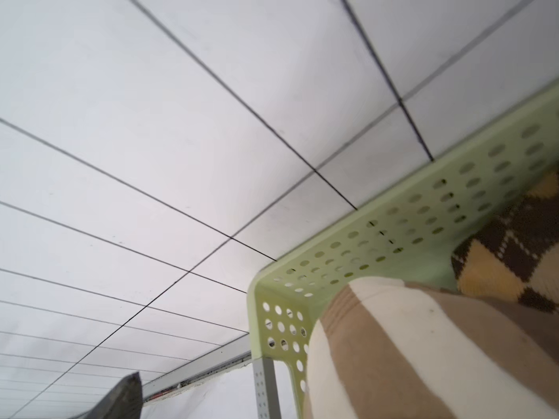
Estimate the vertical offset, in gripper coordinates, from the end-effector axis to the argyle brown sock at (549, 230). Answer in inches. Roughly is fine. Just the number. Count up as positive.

1

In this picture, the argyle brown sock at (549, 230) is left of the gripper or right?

right

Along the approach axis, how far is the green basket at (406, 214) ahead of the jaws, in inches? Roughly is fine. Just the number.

5

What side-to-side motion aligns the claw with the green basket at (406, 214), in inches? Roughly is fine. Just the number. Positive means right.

5

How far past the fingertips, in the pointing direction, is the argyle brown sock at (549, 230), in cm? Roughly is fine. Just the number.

7

